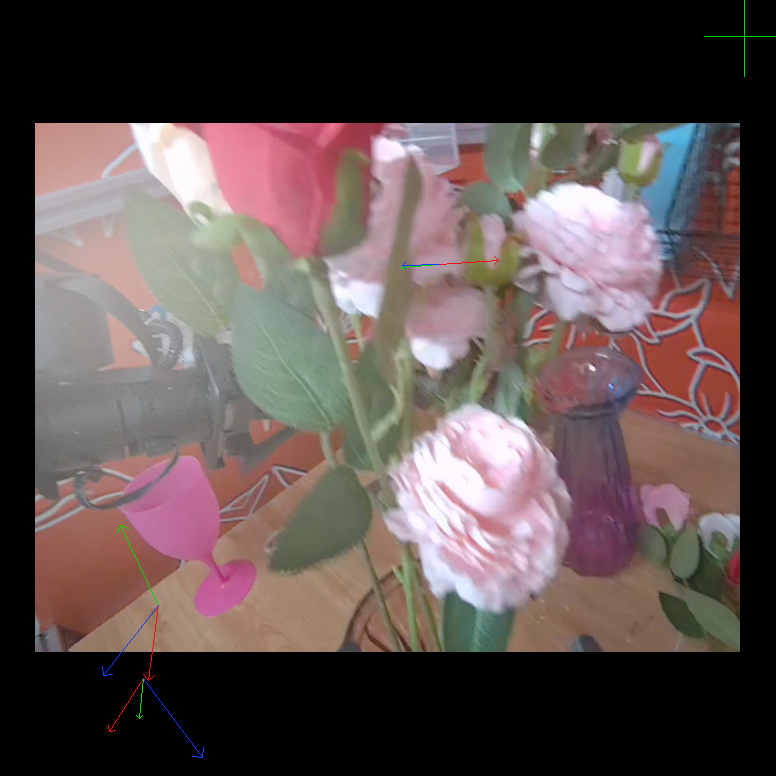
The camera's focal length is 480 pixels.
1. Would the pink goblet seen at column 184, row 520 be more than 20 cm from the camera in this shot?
Yes
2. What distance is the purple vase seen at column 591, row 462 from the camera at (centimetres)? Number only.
43.2
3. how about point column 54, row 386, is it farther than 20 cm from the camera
Yes
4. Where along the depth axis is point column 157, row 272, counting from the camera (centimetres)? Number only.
19.2
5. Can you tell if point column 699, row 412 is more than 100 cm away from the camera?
No
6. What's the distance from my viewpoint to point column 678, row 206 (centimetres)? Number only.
41.8
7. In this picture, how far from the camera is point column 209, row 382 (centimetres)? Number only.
40.1
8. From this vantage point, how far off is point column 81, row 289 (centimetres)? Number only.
33.3
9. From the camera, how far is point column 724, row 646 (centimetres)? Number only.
39.8
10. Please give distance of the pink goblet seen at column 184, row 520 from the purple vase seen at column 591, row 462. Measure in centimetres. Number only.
42.8
